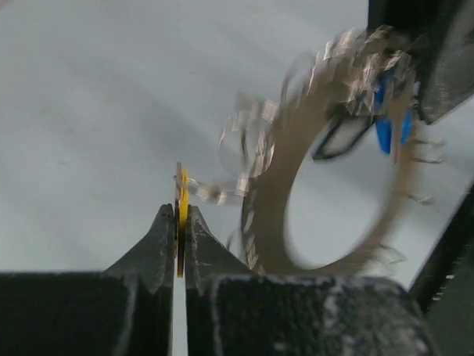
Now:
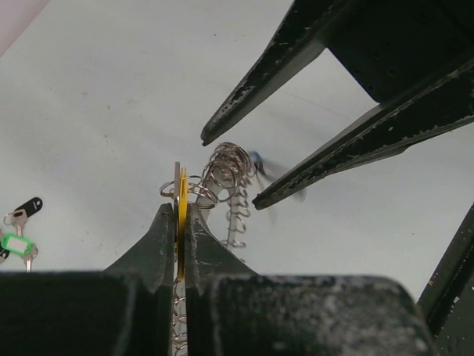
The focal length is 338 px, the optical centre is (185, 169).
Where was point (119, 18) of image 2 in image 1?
[94, 33]
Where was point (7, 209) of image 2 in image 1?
out of view
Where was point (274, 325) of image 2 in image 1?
on the gripper
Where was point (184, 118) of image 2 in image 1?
[152, 156]
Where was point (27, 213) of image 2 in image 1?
out of view
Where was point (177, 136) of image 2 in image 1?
[143, 175]
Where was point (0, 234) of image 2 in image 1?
out of view
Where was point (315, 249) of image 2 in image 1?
hidden
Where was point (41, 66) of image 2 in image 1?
out of view
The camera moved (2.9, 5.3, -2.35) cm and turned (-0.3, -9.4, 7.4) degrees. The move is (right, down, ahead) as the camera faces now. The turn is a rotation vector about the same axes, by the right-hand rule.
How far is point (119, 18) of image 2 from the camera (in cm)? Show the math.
Match in image 1: (94, 33)
Lens distortion: small
Corrected for the turn = (94, 33) rotated by (0.3, 9.4, -7.4) degrees = (135, 45)
Shift in y = 45 - 18 = 27 px
Pixels from centre = 45 - 169 = -124 px
Depth = (focal length × move down - pixels from centre × move ahead) / shift = (338 × 5.3 - (-124) × (-2.35)) / 27 = (1791.4 - 291.4) / 27 = 1500 / 27 = 55.6 cm
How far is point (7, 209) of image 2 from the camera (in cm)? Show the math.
Match in image 1: out of view, so can't triangulate
Estimated depth ≈ 48.6 cm
